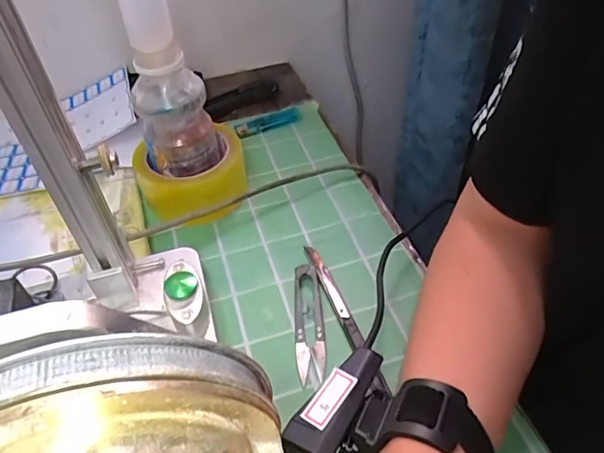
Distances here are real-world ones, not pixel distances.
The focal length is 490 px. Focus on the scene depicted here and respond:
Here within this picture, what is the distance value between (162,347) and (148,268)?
0.265 metres

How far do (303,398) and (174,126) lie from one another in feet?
0.795

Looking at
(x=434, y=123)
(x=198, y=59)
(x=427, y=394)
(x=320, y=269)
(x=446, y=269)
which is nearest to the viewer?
(x=427, y=394)

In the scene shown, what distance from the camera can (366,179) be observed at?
0.494m

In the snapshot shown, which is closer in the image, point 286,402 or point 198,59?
point 286,402

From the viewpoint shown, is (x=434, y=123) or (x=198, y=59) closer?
(x=198, y=59)

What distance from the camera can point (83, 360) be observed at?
14.1cm

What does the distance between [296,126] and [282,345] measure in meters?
0.270

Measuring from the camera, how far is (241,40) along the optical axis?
24.21 inches

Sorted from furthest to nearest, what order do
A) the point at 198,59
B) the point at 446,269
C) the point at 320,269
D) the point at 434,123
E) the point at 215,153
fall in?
the point at 434,123 > the point at 198,59 > the point at 215,153 > the point at 320,269 > the point at 446,269

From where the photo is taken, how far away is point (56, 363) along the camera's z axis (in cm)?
14.0

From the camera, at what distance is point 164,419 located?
5.76 inches

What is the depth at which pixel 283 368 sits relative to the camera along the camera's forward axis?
1.192 ft

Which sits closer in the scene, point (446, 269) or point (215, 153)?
point (446, 269)

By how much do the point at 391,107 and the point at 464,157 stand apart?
0.135m

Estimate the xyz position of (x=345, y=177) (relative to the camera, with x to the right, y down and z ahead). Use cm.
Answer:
(4.3, -4.9, 49.1)

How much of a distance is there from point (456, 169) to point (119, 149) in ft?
1.540

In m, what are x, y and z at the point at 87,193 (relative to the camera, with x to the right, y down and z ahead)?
(-0.137, -0.021, 0.314)

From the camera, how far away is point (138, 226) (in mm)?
452

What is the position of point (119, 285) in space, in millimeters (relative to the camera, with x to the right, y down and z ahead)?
(-136, 44, 368)

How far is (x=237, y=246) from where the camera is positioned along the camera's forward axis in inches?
17.41

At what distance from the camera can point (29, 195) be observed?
0.481m

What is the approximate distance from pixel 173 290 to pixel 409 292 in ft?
0.603
